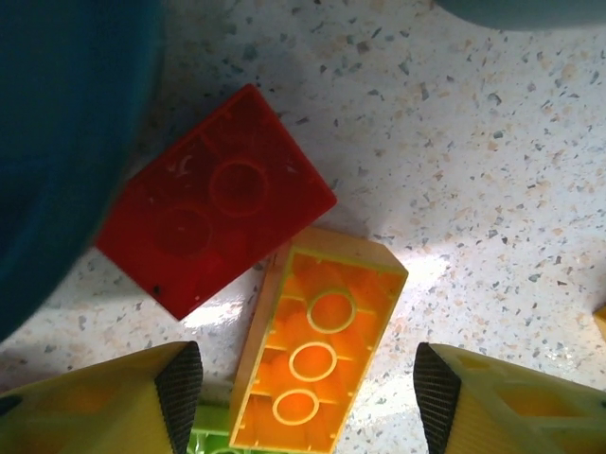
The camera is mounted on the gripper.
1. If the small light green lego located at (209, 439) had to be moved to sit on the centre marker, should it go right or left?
right
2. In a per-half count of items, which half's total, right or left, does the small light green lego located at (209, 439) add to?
left
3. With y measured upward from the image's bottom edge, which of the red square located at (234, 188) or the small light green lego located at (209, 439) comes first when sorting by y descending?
the red square
